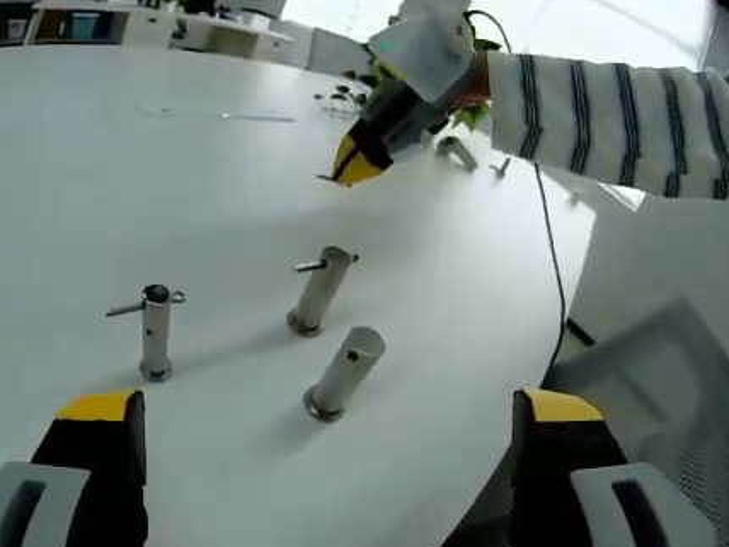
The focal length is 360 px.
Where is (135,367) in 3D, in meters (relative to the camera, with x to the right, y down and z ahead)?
(-0.126, 0.056, 0.168)

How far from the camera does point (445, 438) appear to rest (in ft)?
0.742

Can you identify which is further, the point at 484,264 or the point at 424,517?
the point at 484,264

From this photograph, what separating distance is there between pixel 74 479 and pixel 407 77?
29.6 cm

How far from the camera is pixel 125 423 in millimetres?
76

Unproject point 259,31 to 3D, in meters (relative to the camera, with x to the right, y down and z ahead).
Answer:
(-0.867, -2.097, 2.531)

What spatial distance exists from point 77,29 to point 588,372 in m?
5.182

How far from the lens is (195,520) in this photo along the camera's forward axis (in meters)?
0.125

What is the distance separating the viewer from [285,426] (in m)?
0.188

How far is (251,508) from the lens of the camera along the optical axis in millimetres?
143

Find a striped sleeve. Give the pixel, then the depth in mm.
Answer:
(605, 103), 235 mm

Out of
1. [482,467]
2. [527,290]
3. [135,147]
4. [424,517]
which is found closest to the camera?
[424,517]

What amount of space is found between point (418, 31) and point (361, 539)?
33.0 centimetres

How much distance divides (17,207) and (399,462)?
13.63 inches

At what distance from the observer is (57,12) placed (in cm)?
219.6

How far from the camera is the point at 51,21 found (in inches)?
87.31

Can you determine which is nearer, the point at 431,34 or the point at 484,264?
the point at 431,34

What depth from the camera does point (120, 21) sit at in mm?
1908

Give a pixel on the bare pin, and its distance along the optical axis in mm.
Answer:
(344, 370), 177 mm
